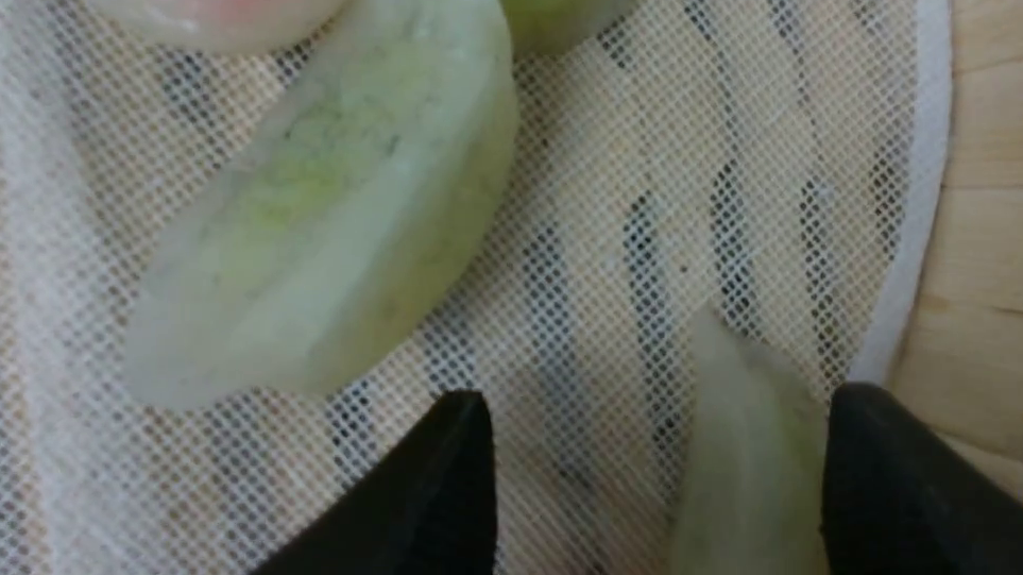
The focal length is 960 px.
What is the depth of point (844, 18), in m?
0.15
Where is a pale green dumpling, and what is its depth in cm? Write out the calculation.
Position in the image: (319, 247)
Edge pixels: (185, 408), (504, 19)
Size in pixels = √((504 − 185)² + (408 − 19)²) = 503 px
Physical size ≈ 6.2 cm
Depth = focal length × physical size / size in pixels = 960 × 6.2 / 503 = 11.8 cm
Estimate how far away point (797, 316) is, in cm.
14.8
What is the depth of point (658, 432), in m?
0.14
